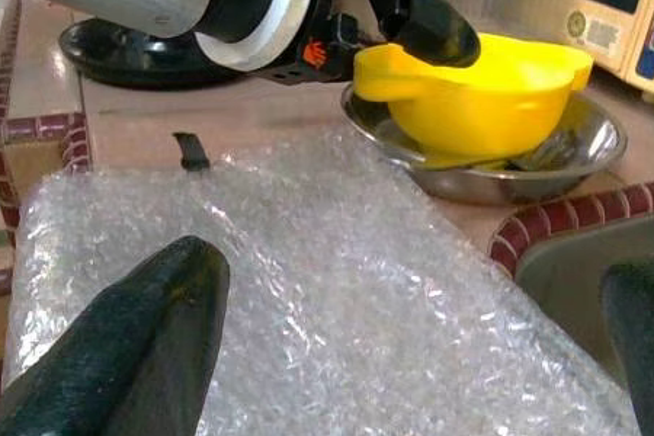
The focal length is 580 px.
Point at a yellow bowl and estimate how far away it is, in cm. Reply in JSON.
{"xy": [496, 109], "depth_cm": 29.6}
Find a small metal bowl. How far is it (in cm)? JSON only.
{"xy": [586, 143], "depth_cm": 33.7}
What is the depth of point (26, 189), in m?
0.37
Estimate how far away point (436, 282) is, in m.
0.22
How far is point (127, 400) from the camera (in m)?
0.06
